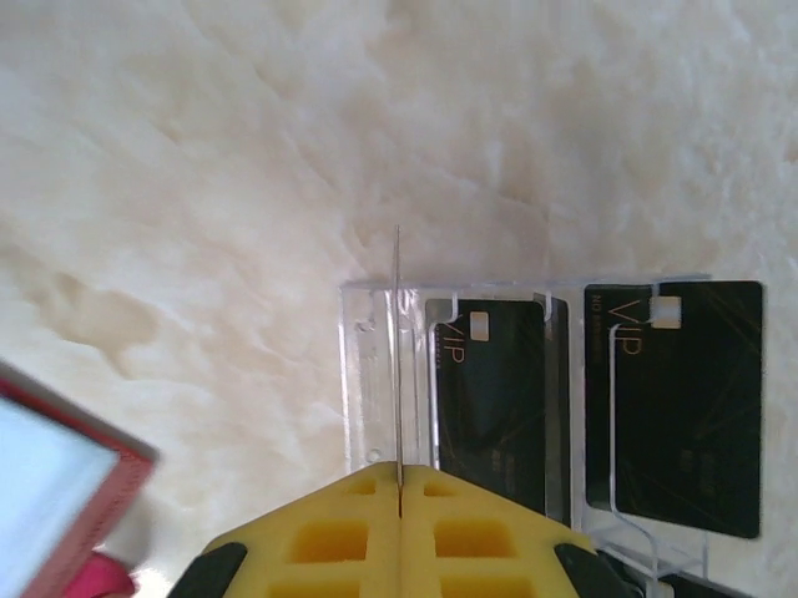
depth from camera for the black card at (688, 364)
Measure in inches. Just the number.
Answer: 6.4
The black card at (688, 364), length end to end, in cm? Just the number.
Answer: 8.3
